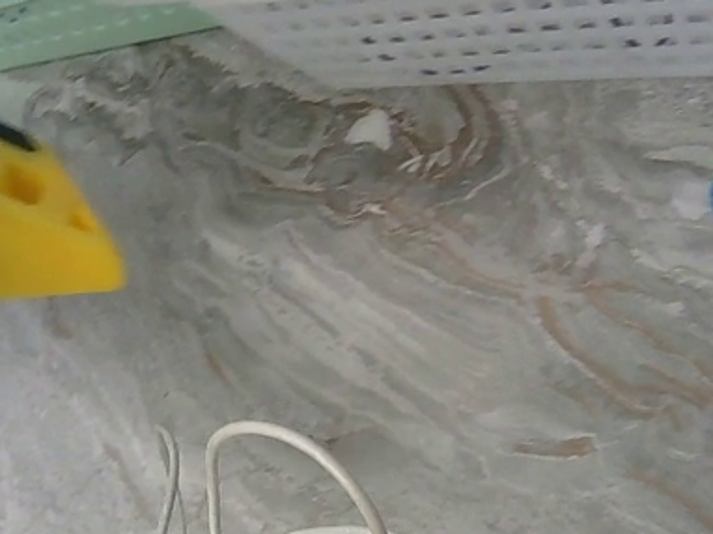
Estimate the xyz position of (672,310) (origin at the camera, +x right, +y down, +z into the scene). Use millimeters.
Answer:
(97, 13, 219)

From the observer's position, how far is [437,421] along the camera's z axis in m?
0.237

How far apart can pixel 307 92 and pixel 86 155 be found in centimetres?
12.6

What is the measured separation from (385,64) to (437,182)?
4.6 centimetres

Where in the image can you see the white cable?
(271, 432)

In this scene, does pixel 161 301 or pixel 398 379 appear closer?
pixel 398 379

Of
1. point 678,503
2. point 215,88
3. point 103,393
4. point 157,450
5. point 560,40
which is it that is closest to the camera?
point 678,503

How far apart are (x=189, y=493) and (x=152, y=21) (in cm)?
22.9

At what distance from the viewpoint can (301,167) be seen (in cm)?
30.9

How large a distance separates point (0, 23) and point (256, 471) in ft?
0.901

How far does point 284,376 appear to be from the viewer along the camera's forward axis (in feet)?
0.888

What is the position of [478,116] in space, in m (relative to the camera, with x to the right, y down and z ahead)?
(0.046, -0.057, 0.280)

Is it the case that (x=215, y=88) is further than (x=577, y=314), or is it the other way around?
(x=215, y=88)

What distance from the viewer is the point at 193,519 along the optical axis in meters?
0.263

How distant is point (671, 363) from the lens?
0.212 meters

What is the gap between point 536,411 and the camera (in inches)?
8.83

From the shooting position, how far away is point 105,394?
0.306 m

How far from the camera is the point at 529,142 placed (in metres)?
0.265
